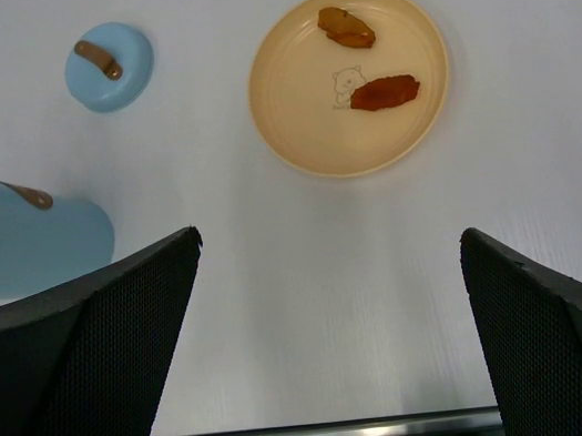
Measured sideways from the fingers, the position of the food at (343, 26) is 0.011 m to the right.
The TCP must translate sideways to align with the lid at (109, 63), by 0.253 m to the left.
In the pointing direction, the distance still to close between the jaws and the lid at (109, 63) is 0.328 m.
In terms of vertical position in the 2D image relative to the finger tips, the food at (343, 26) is further up.
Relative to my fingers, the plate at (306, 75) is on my left.
